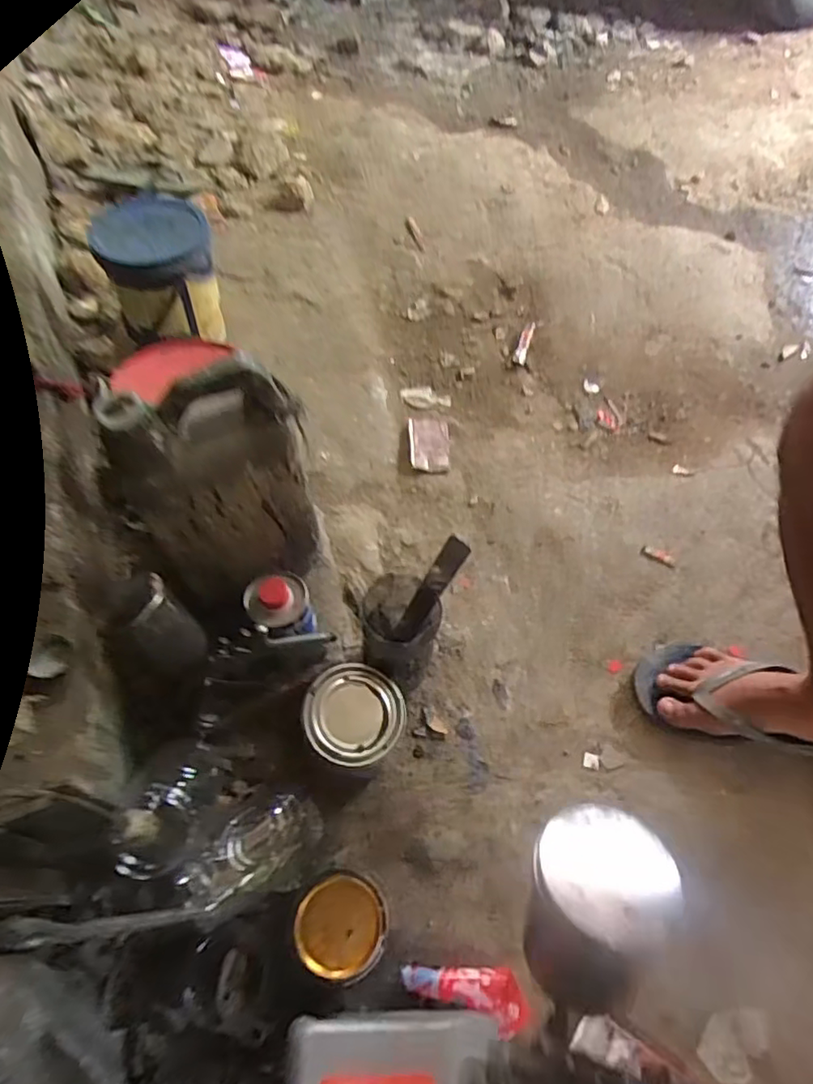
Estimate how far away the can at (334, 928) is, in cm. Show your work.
Edge pixels: (340, 871), (340, 984)
Physical span ≈ 11.8 cm
Span in pixels = 984 - 871 = 113 px
Focal length ≈ 600 px
Depth = focal length * physical span / span in pixels = 600 * 11.8 / 113 = 62.7 cm
